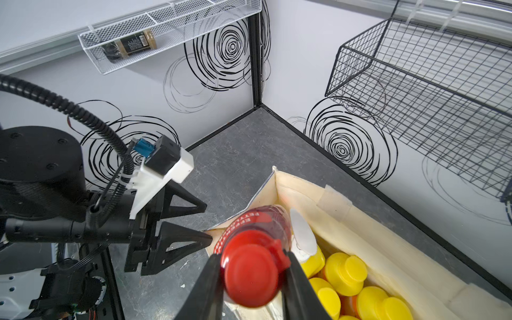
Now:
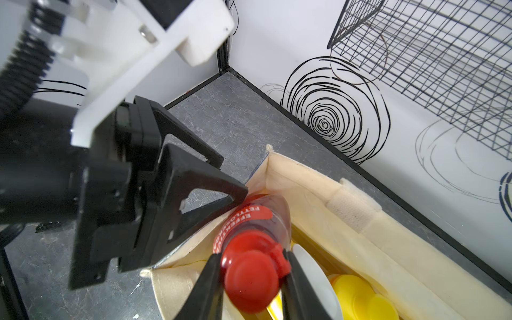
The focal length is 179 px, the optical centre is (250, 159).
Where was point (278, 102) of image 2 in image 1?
[302, 131]
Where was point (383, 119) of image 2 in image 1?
[391, 145]
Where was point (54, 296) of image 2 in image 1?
hidden
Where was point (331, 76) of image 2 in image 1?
[344, 111]
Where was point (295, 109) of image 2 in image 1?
[316, 137]
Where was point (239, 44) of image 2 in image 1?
[270, 86]
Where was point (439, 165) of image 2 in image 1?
[447, 187]
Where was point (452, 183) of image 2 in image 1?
[462, 205]
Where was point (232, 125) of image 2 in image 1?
[262, 149]
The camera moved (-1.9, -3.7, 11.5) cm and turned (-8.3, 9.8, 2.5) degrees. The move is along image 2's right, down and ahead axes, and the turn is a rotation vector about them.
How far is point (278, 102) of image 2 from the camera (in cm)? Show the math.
Same point in image 1: (302, 131)
Lens distortion: small
Without the rotation = (302, 131) rotated by (8.3, -9.8, -2.5) degrees = (269, 103)
Shift in x = 269 - 278 = -9 px, too small to triangulate
Depth: about 61.9 cm
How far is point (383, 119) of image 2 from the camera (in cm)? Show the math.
Same point in image 1: (391, 145)
Lens distortion: small
Without the rotation = (391, 145) rotated by (8.3, -9.8, -2.5) degrees = (348, 116)
Shift in x = 348 - 383 = -35 px
Pixels from centre = 348 - 250 = 98 px
Depth = (focal length * move right - pixels from centre * move ahead) / shift = (179 * (-1.9) - 98 * 11.5) / (-35) = (-340.1 - 1127) / (-35) = -1467.1 / (-35) = 41.9 cm
